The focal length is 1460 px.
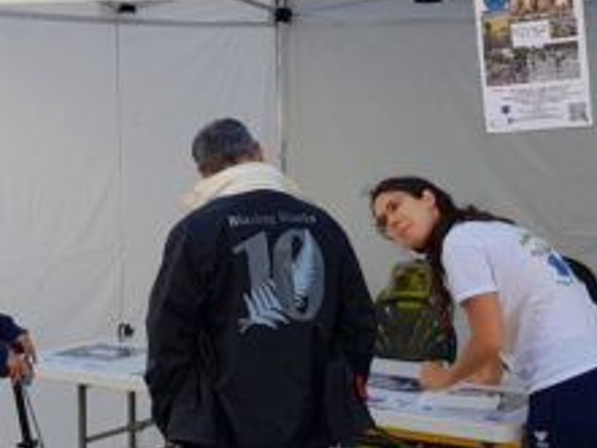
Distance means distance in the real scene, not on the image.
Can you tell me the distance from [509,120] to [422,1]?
2975 mm

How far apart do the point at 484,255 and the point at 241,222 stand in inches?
37.8

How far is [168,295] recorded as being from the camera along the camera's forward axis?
3.67 meters

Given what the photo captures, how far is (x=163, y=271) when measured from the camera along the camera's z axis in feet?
12.2

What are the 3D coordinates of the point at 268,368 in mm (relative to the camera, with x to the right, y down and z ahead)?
(-77, 360, 3664)

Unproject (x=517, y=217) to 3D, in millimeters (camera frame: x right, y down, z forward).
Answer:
(1058, -36, 7304)

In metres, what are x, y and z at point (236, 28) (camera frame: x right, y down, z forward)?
(-0.31, -0.99, 7.34)

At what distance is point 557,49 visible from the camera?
4407 millimetres

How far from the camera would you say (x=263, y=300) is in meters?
3.66

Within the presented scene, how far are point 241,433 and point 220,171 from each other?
2.48 ft

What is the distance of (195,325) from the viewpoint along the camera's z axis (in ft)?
12.1

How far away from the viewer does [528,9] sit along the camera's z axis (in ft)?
14.6

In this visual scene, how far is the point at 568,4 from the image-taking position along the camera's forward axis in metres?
4.37

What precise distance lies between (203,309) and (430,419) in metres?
1.27

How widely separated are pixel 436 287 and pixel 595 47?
264 cm

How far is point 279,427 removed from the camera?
144 inches

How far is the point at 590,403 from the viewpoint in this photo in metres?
4.31
